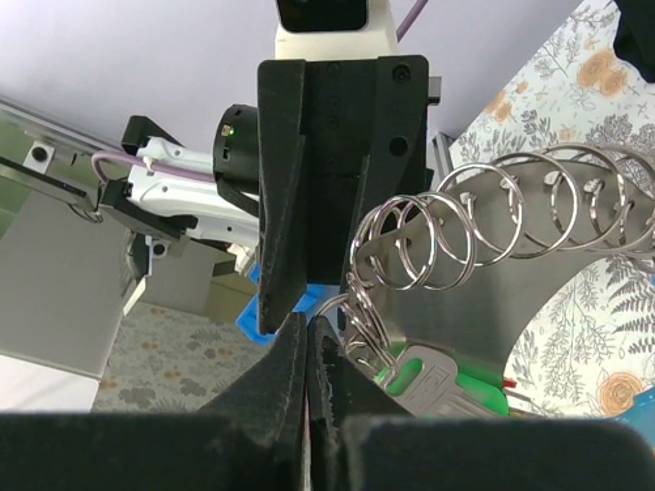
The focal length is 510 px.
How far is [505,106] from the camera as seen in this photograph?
0.712 m

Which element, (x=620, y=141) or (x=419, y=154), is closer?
(x=419, y=154)

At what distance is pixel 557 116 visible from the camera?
0.610 metres

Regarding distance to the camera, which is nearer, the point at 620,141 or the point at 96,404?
the point at 620,141

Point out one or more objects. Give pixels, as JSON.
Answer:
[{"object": "keyring", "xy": [428, 384]}]

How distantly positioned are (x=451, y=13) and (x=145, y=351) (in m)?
2.127

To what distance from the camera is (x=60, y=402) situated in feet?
7.314

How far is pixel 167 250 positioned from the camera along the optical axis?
102.1cm

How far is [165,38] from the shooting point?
73.6 centimetres

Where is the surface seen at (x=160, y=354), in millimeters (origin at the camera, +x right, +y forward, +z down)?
(-795, 2395, 519)

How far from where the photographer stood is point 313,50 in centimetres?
24.0

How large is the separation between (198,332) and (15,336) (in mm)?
816

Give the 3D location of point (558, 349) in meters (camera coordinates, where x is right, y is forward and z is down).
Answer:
(0.219, 0.487, 0.099)

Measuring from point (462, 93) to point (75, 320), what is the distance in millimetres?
2171

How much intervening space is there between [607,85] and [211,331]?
230.1cm

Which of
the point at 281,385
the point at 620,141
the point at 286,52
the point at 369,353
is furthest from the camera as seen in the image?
the point at 620,141

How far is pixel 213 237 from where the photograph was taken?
0.562 m

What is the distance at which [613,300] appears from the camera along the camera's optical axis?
0.454m
